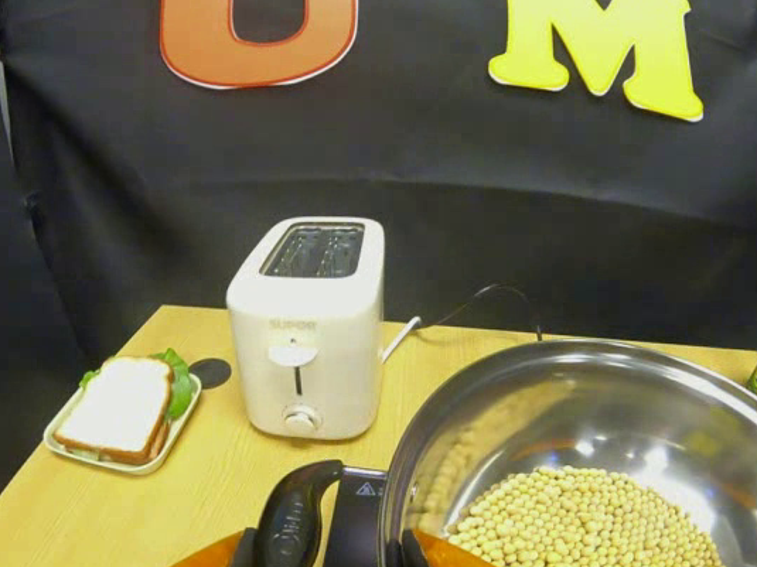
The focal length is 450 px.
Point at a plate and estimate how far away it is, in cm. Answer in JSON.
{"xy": [130, 468], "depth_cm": 33.0}
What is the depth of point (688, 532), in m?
0.172
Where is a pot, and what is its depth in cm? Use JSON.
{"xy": [609, 405], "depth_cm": 22.1}
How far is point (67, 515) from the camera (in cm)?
29.6
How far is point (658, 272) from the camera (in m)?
0.557
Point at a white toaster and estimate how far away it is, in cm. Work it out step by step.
Location: (307, 289)
Edge pixels: (231, 325), (379, 329)
Apparent size = √((379 − 231)² + (329 − 325)²) = 148 px
Physical size ≈ 11.0 cm
Depth = focal length × physical size / apparent size = 450 × 11.0 / 148 = 33.4 cm
